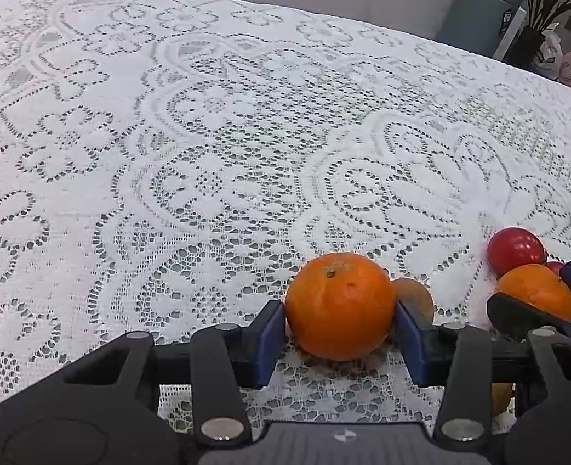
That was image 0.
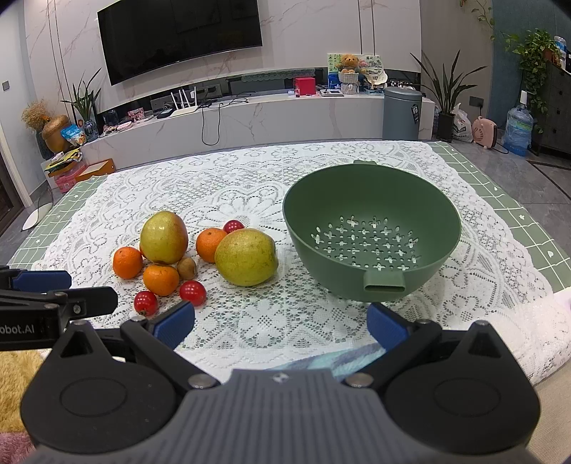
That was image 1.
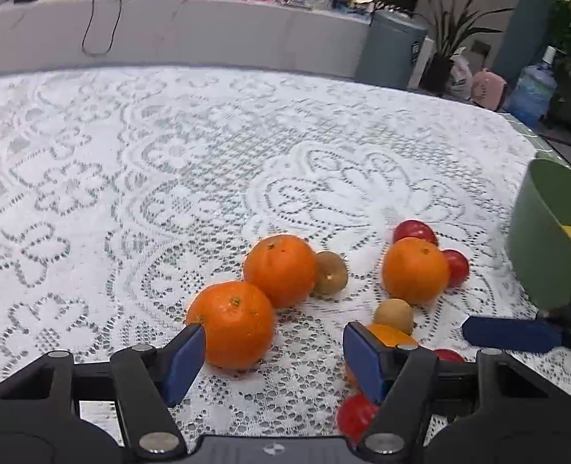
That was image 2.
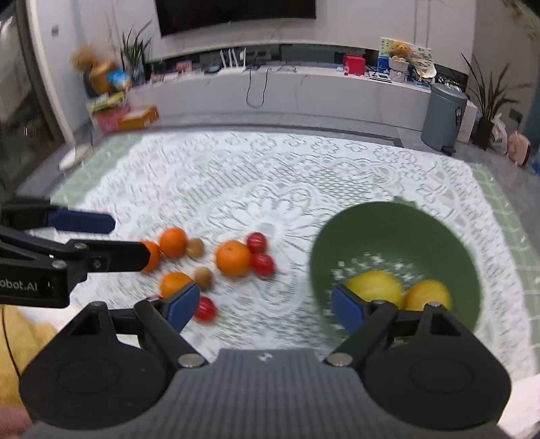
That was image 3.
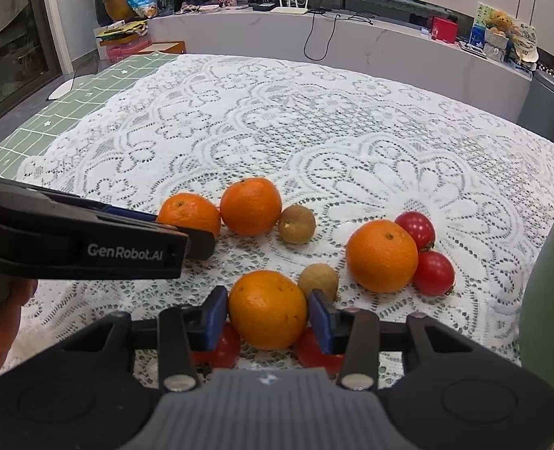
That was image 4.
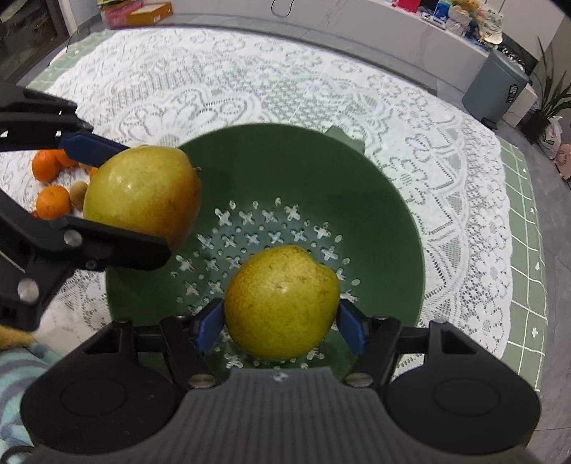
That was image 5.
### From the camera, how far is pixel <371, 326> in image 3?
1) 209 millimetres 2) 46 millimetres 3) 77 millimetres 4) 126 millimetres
3

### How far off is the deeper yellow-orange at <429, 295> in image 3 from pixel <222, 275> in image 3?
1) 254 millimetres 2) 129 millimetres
1

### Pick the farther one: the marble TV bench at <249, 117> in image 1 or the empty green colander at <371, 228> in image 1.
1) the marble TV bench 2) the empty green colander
1

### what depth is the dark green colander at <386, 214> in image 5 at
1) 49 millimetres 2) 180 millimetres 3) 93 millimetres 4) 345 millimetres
2

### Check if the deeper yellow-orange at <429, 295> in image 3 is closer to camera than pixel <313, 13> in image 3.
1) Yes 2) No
1

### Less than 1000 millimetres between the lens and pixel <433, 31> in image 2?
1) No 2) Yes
1

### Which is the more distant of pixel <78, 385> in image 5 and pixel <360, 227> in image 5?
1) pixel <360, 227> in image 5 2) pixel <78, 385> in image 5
1

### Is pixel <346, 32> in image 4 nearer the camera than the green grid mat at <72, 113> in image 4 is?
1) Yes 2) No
2

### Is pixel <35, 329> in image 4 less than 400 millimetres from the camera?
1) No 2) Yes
2

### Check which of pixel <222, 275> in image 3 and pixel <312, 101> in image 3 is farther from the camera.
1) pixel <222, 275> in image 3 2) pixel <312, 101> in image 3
2

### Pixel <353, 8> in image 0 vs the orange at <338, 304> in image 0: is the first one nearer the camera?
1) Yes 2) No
2

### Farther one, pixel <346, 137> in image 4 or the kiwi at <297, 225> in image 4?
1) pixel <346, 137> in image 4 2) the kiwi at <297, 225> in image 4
1

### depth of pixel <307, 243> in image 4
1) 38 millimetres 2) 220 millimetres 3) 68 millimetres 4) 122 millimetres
2

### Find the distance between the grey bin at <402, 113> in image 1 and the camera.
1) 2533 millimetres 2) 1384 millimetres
2

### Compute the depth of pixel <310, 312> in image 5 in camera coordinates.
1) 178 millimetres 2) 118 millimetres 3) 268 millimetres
2

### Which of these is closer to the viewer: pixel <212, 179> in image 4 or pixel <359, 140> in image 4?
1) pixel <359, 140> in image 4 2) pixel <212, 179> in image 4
2

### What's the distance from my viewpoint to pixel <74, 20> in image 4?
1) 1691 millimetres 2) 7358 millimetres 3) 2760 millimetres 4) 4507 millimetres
1

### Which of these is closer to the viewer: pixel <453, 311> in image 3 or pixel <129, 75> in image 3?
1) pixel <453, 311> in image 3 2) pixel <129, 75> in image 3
1

